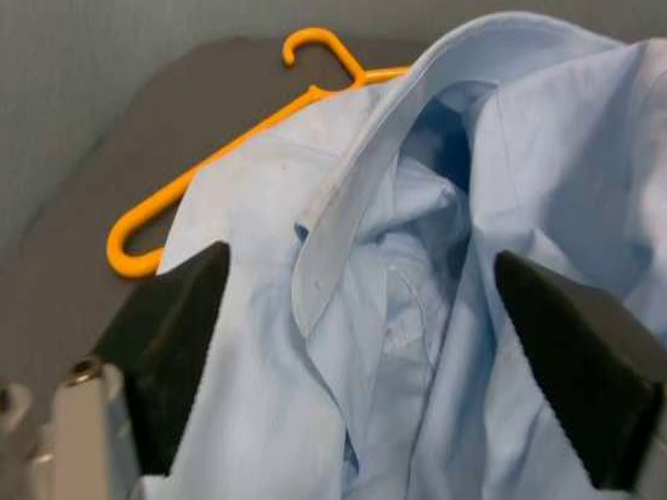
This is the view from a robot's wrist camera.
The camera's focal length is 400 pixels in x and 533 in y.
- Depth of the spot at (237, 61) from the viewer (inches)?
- ~18.1 inches.
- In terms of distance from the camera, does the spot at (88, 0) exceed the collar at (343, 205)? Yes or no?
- Yes.
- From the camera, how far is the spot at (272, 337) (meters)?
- ~0.182 meters.
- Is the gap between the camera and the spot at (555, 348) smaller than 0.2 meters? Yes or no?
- Yes.
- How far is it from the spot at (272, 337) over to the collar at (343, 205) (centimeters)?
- ~5.8 centimeters.
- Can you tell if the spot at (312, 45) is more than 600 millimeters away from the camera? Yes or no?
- No.
